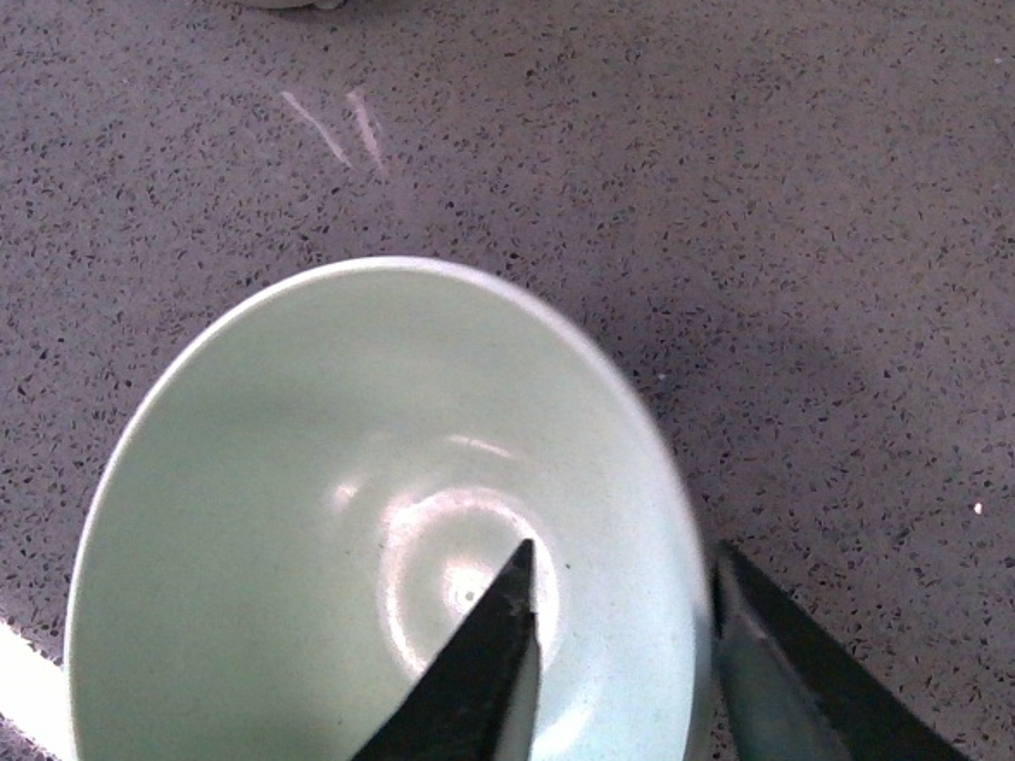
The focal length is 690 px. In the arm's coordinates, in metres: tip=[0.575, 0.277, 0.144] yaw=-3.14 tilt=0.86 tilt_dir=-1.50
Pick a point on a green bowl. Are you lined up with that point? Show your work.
Green bowl: pixel (328, 477)
Spot straight below the gripper: (604, 590)
Offset right in the picture: about -0.067 m
Offset up in the picture: about 0.025 m
Picture right, in the arm's axes = (cos(yaw), sin(yaw)) = (cos(-3.14), sin(-3.14)) = (-1.000, -0.002)
Picture up, in the arm's axes = (-sin(yaw), cos(yaw)) = (0.002, -1.000)
Move = offset right * picture right + offset up * picture up = -0.067 * (-1.000, -0.002) + 0.025 * (0.002, -1.000) = (0.067, -0.025) m
Target = tip + move = (0.575, 0.277) + (0.067, -0.025) = (0.642, 0.252) m
Distance to move = sqrt(0.067^2 + (-0.025)^2) = 0.072 m
Lined up (within 0.02 m)? 0.072 >= 0.02, so no
